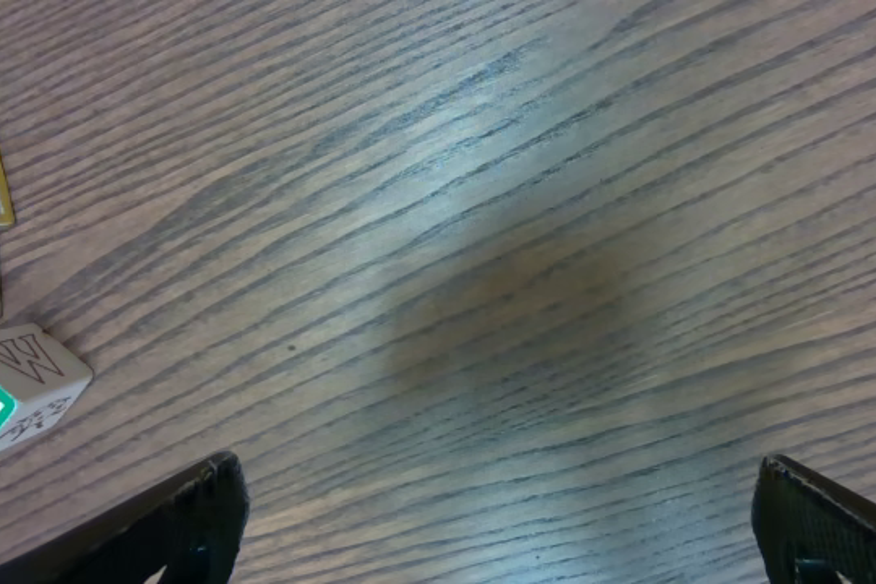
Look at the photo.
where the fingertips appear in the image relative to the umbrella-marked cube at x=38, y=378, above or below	below
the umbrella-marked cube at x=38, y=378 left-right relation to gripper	left
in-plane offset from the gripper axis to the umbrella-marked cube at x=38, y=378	15.6 centimeters left, then 3.0 centimeters down
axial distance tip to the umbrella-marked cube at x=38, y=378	7.6 centimeters
